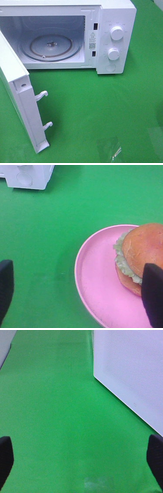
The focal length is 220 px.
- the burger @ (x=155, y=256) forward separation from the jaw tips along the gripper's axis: 7 in
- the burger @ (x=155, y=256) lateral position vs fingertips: 4 in right
